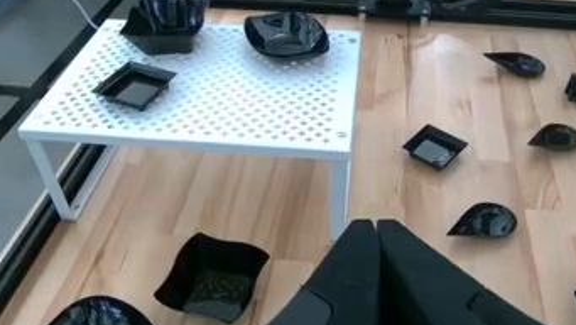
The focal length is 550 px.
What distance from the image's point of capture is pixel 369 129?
2.413ft

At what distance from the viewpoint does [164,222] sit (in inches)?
24.76

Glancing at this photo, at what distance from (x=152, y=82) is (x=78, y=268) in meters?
0.208

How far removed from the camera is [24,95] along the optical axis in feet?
7.424

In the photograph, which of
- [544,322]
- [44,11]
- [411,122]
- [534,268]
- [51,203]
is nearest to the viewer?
[544,322]

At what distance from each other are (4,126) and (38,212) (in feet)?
5.610

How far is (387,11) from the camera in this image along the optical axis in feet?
3.078

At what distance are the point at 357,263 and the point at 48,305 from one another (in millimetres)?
544

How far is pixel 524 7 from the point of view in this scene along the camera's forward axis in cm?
93.3

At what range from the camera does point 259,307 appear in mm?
541

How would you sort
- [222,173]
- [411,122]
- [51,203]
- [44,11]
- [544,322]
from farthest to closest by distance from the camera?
[44,11]
[411,122]
[222,173]
[51,203]
[544,322]

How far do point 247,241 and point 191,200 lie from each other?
9.4 cm

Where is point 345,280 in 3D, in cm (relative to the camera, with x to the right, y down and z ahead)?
(0.8, 1.7, 7.8)

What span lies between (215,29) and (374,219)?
0.980ft

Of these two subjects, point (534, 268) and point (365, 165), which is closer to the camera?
point (534, 268)

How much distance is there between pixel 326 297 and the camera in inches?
2.86

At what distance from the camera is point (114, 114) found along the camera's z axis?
553 millimetres

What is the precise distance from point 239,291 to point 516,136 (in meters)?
0.431

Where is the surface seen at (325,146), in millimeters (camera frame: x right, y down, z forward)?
(35, -15, 508)

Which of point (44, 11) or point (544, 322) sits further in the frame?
point (44, 11)

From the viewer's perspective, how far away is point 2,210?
1808 mm

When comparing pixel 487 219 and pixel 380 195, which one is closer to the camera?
pixel 487 219

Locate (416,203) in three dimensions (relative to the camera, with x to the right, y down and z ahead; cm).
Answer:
(15.1, 4.8, 63.3)
